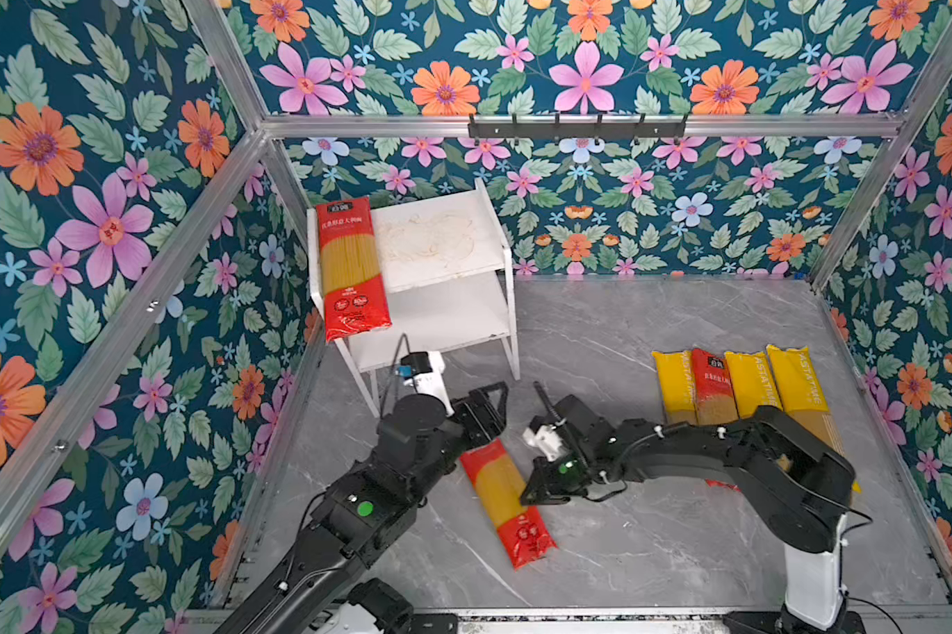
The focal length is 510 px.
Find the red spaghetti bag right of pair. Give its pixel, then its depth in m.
(354, 292), 0.721 m
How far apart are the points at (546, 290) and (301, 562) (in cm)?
82.9
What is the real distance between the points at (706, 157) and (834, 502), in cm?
75.1
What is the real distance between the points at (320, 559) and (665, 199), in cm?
92.0
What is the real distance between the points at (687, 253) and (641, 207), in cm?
18.1
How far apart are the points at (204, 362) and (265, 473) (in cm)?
26.4
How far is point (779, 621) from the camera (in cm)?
75.7
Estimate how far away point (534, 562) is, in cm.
82.3
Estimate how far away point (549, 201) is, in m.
1.103
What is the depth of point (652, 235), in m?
1.180
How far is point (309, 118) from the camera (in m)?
0.957
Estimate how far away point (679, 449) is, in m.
0.605
